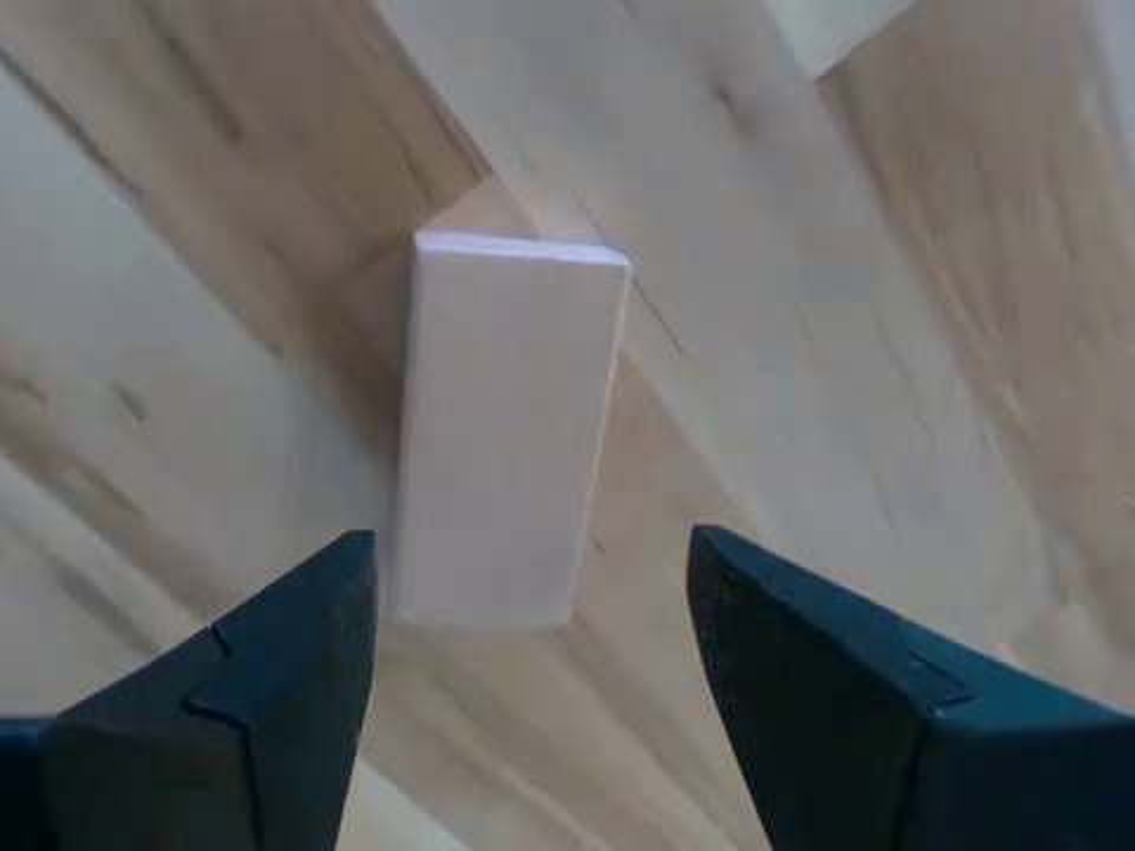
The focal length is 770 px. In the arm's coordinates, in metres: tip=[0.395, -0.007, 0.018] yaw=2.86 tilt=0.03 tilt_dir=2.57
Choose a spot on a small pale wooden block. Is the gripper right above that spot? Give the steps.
Small pale wooden block: pixel (514, 332)
Spot straight below the gripper: (529, 512)
Error right in the image ≈ -0.003 m
Error up in the image ≈ 0.029 m
Image right, in the arm's axes = (cos(yaw), sin(yaw)) = (cos(2.86), sin(2.86)) = (-0.961, 0.278)
Image up, in the arm's axes = (-sin(yaw), cos(yaw)) = (-0.278, -0.961)
Move = error right × image right + error up × image up = -0.003 × (-0.961, 0.278) + 0.029 × (-0.278, -0.961) = (-0.005, -0.029) m
Target = tip + move = (0.395, -0.007) + (-0.005, -0.029) = (0.390, -0.036) m
Distance to move = √((-0.005)² + (-0.029)²) = 0.029 m
Lined up (within 0.02 m)? 0.029 ≥ 0.02, so no
